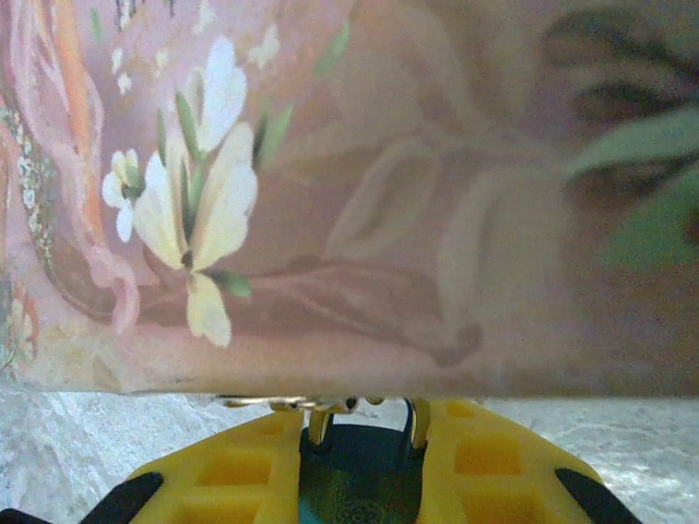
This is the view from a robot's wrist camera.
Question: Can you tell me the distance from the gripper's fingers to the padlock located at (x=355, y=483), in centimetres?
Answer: Around 2.7cm.

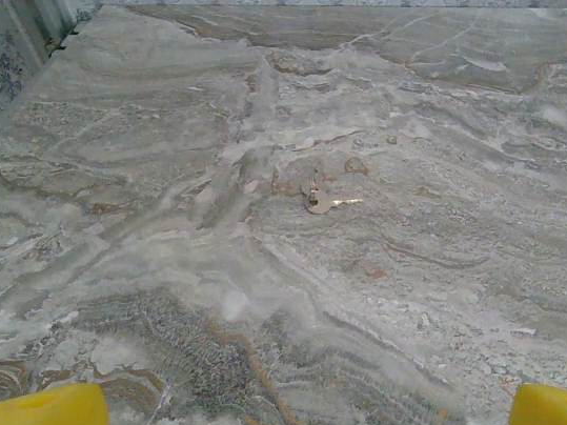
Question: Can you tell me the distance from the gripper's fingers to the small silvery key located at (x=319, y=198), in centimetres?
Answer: Around 14.6cm.

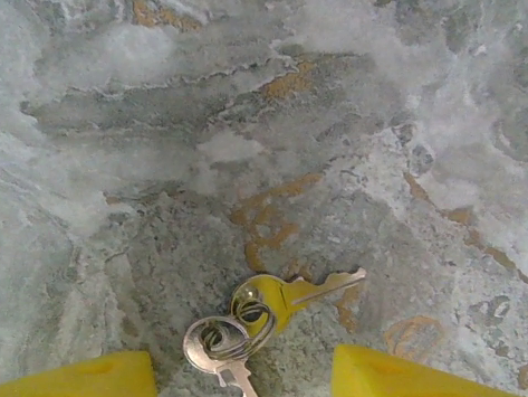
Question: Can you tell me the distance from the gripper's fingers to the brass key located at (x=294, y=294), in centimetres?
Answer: Around 2.0cm.

